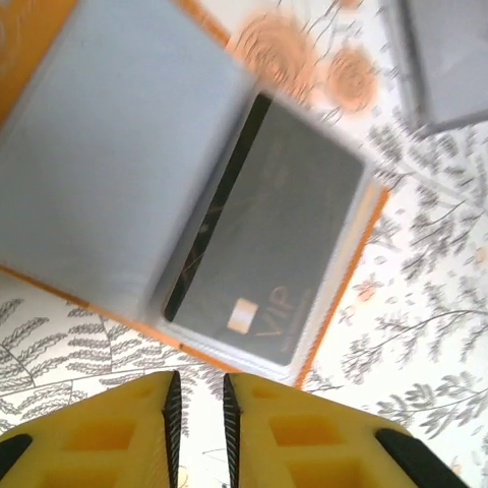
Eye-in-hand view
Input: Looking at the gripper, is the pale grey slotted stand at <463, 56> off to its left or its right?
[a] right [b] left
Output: [a]
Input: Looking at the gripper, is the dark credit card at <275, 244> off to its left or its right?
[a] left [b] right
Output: [b]
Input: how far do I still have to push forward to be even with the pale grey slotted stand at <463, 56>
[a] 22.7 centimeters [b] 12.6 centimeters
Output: [b]
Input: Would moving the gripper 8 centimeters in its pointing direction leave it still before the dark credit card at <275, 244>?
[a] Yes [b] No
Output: [b]
